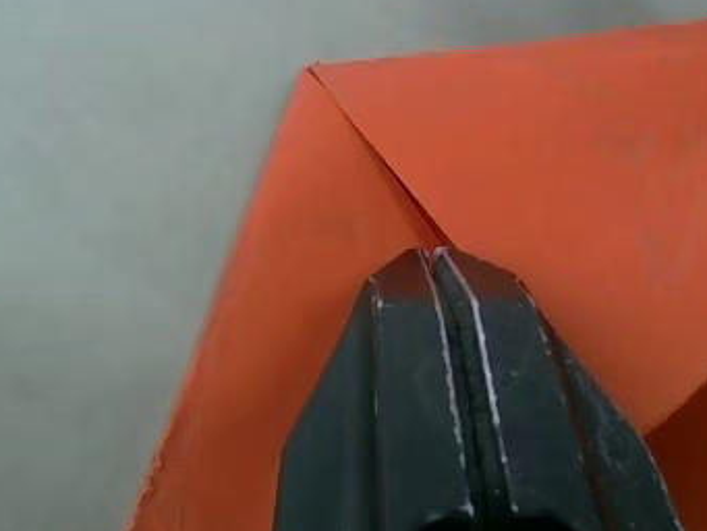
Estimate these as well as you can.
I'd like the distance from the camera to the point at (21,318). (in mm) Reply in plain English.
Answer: Estimated at 96 mm.
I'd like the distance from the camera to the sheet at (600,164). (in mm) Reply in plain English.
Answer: Estimated at 102 mm.
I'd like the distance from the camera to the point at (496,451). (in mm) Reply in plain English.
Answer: Estimated at 62 mm.
